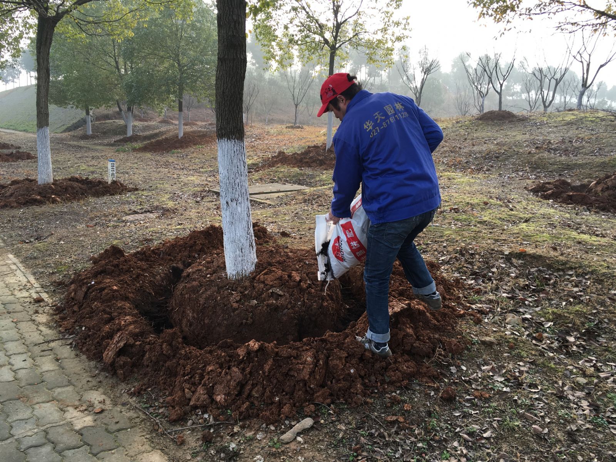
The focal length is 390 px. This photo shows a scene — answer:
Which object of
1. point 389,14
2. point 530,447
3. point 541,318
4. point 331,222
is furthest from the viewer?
point 389,14

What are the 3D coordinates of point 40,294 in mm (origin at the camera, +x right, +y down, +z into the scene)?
(-3008, 716, 4410)

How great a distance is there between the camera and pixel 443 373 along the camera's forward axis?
2838mm

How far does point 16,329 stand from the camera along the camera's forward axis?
3695mm

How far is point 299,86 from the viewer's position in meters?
51.1

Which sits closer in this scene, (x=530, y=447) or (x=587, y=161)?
(x=530, y=447)

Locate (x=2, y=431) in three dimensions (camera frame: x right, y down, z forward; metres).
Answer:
(-1.90, 1.25, 2.45)

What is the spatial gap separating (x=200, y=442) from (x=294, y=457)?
0.60 meters

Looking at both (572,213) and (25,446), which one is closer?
(25,446)

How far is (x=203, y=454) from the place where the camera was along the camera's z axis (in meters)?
2.31

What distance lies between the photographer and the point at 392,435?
235 centimetres

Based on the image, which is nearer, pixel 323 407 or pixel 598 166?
pixel 323 407

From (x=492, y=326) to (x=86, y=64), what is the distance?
2941 centimetres

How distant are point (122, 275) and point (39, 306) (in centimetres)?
88

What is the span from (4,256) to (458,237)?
645cm

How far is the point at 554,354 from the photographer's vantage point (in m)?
3.04

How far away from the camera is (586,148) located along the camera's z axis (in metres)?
11.7

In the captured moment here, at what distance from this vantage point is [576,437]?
7.54 ft

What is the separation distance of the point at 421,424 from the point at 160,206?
7.44 meters

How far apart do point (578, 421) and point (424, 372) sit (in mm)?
924

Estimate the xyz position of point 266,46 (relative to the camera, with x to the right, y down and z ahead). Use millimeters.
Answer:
(-1549, -6896, 14695)

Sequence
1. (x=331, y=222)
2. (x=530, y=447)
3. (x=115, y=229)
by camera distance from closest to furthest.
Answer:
(x=530, y=447) < (x=331, y=222) < (x=115, y=229)

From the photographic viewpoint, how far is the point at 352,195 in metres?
2.69
